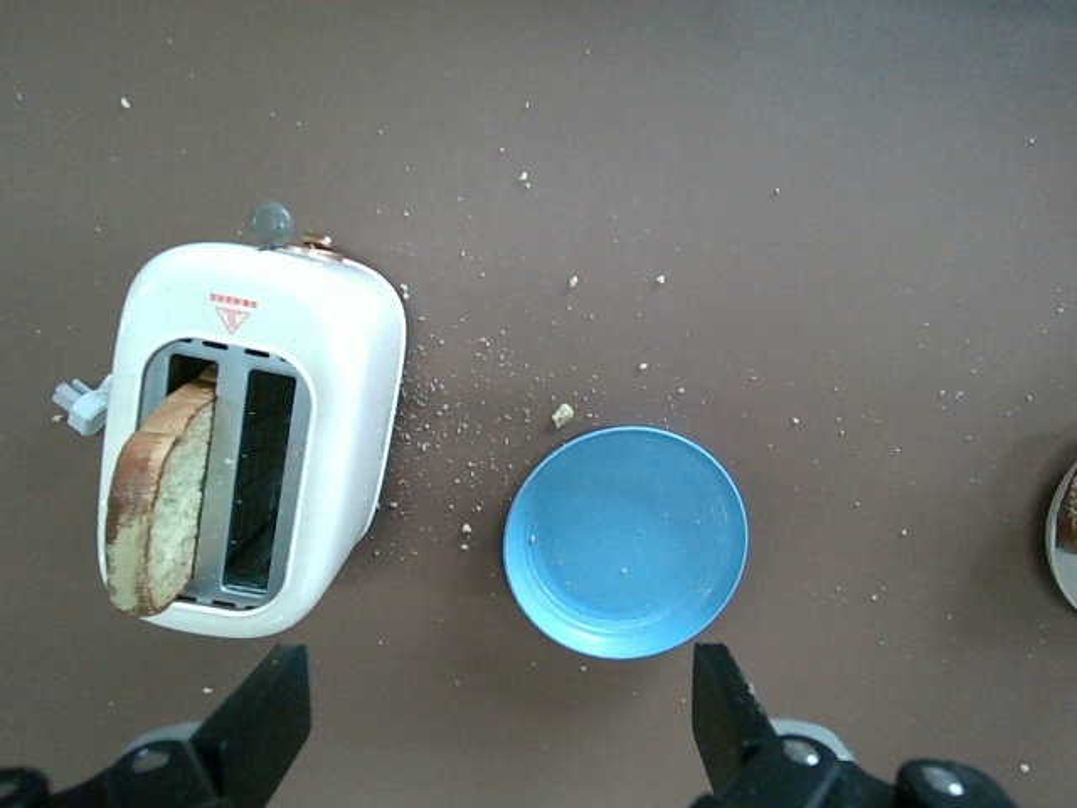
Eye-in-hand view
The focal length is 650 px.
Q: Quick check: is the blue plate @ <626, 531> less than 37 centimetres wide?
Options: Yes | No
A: Yes
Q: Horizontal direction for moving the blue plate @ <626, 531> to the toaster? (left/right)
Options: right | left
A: left
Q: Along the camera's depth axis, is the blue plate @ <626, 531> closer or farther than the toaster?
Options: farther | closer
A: farther
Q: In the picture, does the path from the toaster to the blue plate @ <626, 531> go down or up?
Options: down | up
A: down
